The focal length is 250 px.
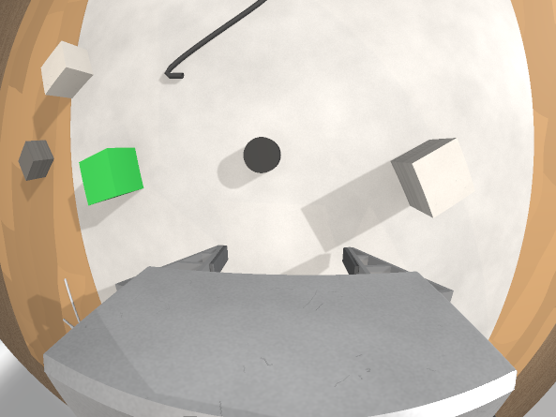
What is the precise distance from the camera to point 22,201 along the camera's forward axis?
18.3cm

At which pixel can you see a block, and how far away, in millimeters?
(434, 175), 110 millimeters

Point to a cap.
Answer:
(262, 155)

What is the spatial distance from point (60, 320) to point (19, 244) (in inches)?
4.67

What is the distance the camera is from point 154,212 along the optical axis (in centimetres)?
16.4

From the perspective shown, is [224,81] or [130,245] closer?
[224,81]

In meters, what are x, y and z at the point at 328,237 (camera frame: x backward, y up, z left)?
(-0.156, -0.019, -0.033)

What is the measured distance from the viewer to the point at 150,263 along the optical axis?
0.174 metres

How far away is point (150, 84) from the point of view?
14.4 cm

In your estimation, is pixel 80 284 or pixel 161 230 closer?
pixel 161 230

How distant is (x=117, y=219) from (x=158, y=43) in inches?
5.43

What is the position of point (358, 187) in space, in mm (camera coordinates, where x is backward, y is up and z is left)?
(-147, 13, -50)

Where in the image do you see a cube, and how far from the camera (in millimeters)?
(66, 70), 117 millimeters

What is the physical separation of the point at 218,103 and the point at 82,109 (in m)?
0.131

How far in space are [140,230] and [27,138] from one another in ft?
0.646

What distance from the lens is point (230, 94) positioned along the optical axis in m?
0.142

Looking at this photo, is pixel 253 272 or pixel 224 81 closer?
pixel 224 81

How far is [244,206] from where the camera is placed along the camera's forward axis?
0.514 feet

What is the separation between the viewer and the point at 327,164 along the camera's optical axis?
0.480ft

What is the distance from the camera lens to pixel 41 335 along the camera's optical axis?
9.53 inches
